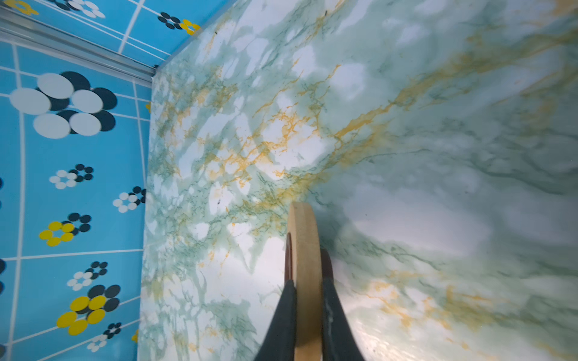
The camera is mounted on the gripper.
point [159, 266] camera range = 40 centimeters
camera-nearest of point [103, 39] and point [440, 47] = point [440, 47]
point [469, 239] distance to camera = 11 centimeters
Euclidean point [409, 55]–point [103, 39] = 61 centimeters
